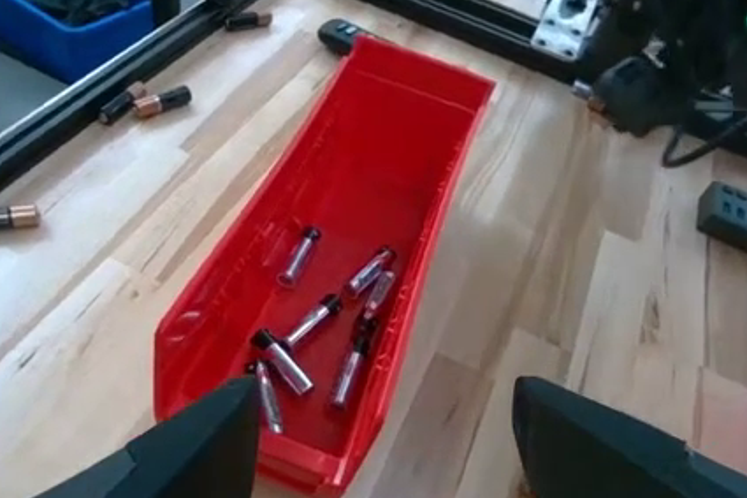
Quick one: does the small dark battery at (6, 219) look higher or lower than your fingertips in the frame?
The small dark battery at (6, 219) is higher in the frame.

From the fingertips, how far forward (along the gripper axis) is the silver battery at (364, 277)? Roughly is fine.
The approach depth from the fingertips to the silver battery at (364, 277) is about 11 inches.

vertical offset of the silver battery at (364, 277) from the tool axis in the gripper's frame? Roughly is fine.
For the arm to point straight at the silver battery at (364, 277), its up/down shift in gripper coordinates is 2 inches down.

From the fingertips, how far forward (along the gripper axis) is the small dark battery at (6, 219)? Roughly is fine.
The approach depth from the fingertips to the small dark battery at (6, 219) is about 11 inches.

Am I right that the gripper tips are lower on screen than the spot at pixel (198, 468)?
No.

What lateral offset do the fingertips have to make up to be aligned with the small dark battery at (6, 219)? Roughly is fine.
The left/right gap between the gripper fingers and the small dark battery at (6, 219) measures 9 inches left.

